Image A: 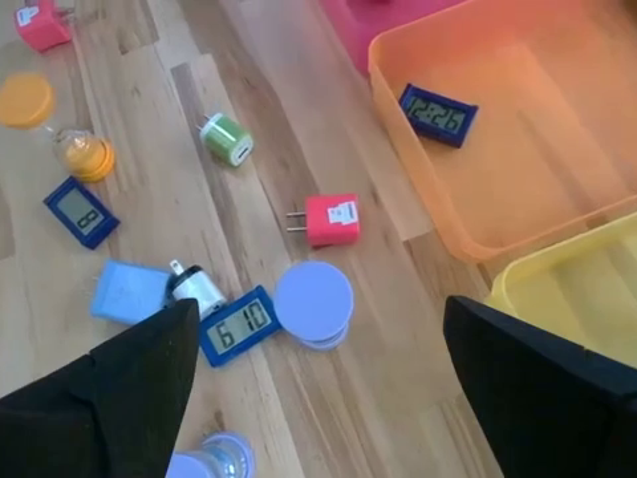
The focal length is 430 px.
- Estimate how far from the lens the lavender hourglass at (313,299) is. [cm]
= 23.6
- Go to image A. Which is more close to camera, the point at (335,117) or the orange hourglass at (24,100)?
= orange hourglass at (24,100)
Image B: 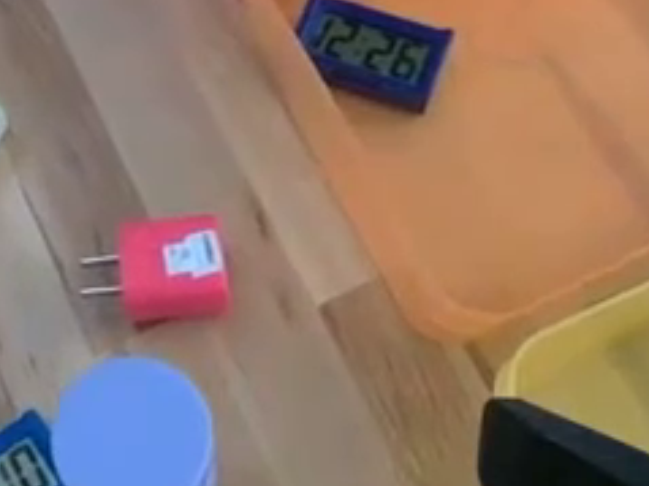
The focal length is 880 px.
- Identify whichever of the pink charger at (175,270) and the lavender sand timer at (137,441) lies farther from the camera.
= pink charger
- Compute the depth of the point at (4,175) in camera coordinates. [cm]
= 35.9
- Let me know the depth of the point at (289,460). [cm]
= 32.8
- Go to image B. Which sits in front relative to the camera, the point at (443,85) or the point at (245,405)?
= point at (245,405)
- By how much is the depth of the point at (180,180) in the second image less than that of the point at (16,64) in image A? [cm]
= 6.4
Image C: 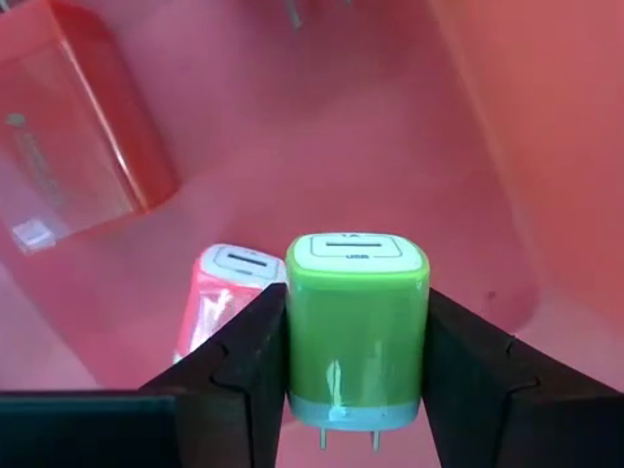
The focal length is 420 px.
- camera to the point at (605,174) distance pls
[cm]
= 12.7
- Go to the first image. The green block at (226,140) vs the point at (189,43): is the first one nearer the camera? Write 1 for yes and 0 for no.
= 1
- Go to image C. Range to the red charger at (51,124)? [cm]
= 10.2
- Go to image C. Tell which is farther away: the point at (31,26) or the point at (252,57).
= point at (252,57)
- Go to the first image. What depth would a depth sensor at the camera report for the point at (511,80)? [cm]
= 38.5
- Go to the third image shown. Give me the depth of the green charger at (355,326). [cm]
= 7.9
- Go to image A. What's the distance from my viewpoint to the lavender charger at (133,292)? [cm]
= 31.7
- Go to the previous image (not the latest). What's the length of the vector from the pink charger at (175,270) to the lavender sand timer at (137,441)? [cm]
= 9.8
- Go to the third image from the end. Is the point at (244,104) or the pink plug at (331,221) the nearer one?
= pink plug at (331,221)
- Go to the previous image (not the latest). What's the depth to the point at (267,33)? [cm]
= 35.6
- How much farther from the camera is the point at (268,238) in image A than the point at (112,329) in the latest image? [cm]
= 20.2
